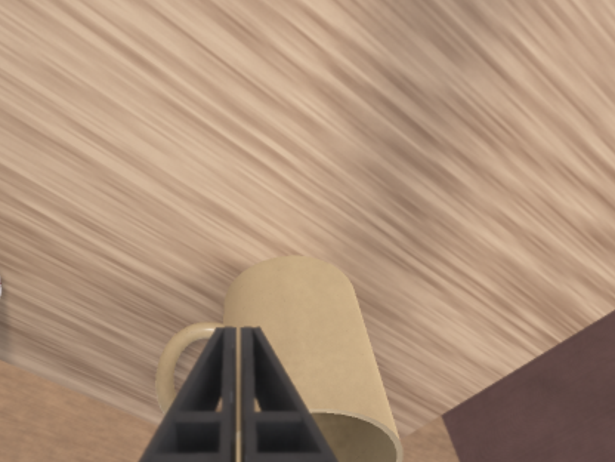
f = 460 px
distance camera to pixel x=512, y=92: 25 cm.
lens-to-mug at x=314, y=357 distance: 23 cm.
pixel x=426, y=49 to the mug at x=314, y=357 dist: 16 cm.
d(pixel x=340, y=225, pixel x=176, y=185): 10 cm.
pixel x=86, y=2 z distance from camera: 19 cm.
